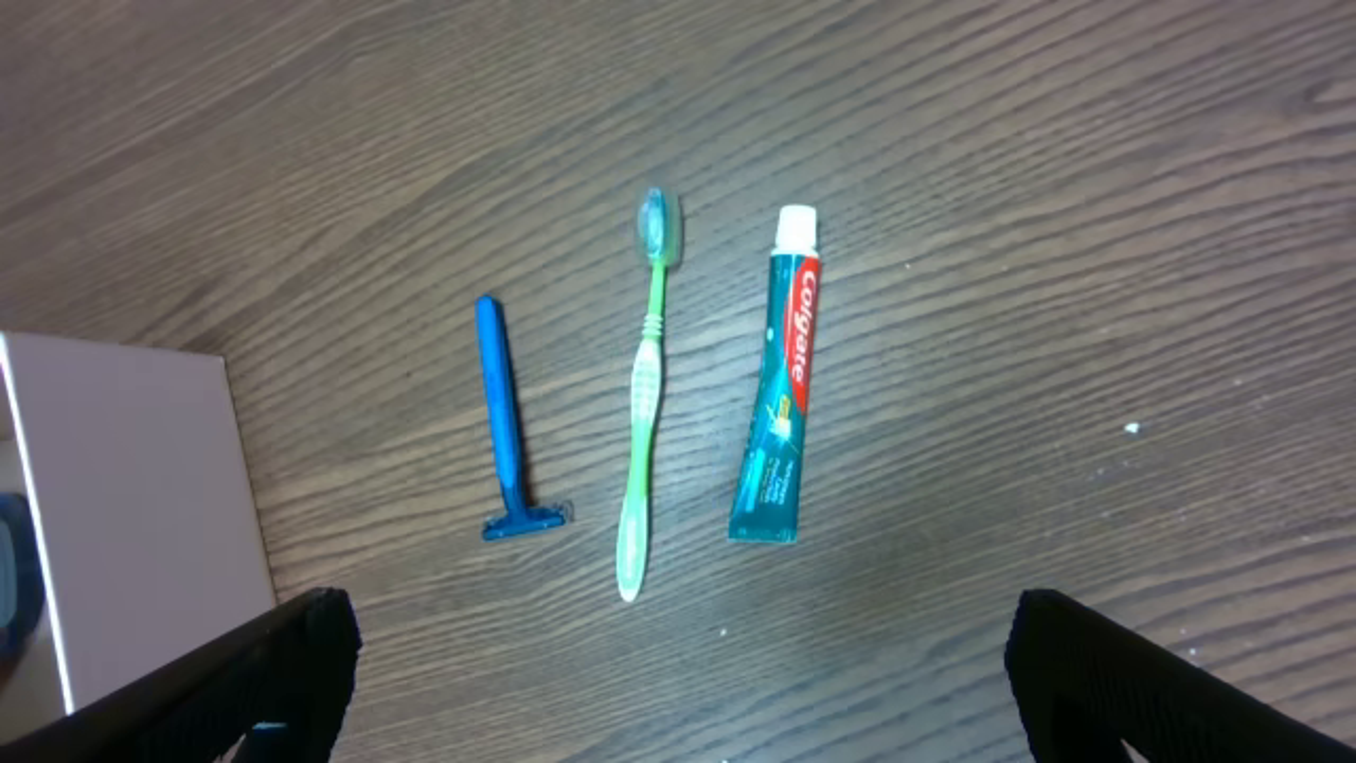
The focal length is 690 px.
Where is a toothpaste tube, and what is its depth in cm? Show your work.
Location: (765, 509)
Edge pixels: (761, 542), (792, 206)
Size in the image = sqrt((792 - 761)^2 + (542 - 206)^2) = 337 px
Physical size ≈ 14.6 cm
Depth = focal length * physical size / size in the image = 690 * 14.6 / 337 = 29.9 cm
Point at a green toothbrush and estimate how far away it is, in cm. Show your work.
Location: (662, 213)
Edge pixels: (636, 595), (662, 191)
Size in the image = sqrt((662 - 636)^2 + (595 - 191)^2) = 405 px
Physical size ≈ 18.3 cm
Depth = focal length * physical size / size in the image = 690 * 18.3 / 405 = 31.2 cm
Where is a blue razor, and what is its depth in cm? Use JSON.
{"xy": [524, 518], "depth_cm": 31.9}
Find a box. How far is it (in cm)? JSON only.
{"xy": [119, 437], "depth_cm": 29.4}
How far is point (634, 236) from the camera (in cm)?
33.0
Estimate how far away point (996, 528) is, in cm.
29.1
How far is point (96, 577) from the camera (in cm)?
26.6
